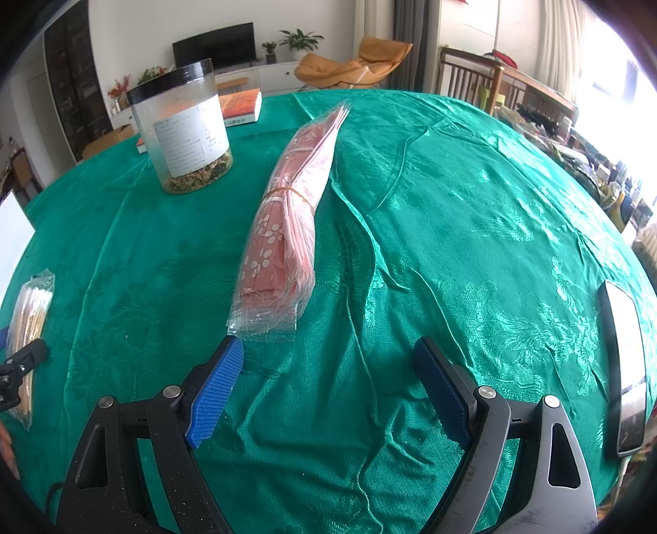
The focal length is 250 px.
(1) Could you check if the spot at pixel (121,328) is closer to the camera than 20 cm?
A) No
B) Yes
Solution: B) Yes
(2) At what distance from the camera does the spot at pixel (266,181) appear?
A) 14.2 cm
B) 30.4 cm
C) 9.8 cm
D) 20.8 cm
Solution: D) 20.8 cm
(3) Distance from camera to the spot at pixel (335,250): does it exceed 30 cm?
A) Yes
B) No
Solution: B) No
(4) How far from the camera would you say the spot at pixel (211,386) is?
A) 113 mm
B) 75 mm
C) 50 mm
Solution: B) 75 mm
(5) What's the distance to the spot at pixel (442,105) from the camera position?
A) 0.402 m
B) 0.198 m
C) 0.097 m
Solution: A) 0.402 m
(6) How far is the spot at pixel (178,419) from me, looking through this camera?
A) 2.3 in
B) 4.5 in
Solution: A) 2.3 in
